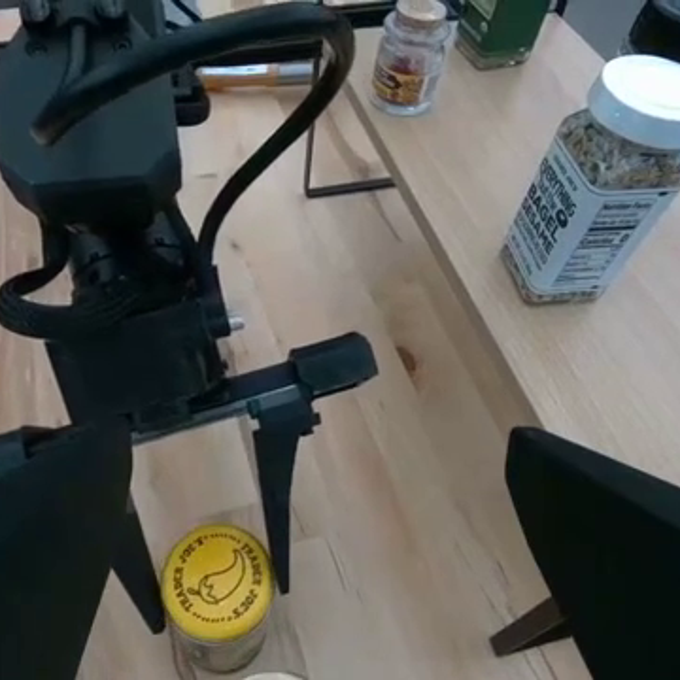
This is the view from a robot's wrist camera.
Q1. Suppose a sheet of paper hides the photo's left half. Would most of the white lid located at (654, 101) be hidden?
A1. no

Q2. Hand placement for shoving the white lid toward the gripper: right or left side of it, from the camera's view?
A2. right

Q3. In a selfie-style mirrored version of this photo, is the white-lidded spice jar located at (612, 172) on the right side?
A3. no

